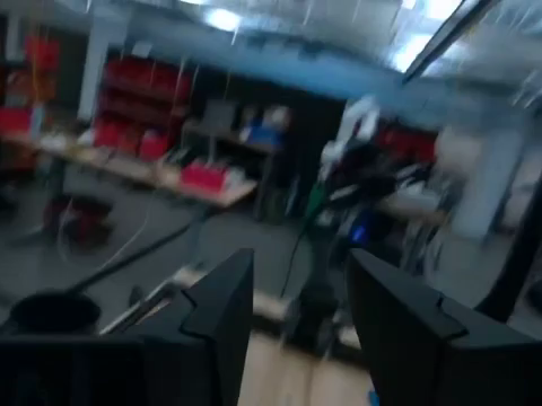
point x=348, y=359 z-depth: 0.85 m
distance from camera to point x=487, y=258: 4.31 m
point x=130, y=94 depth from viewpoint: 4.73 m
lens-to-point x=527, y=18 distance: 3.78 m
point x=264, y=53 camera depth: 4.70 m
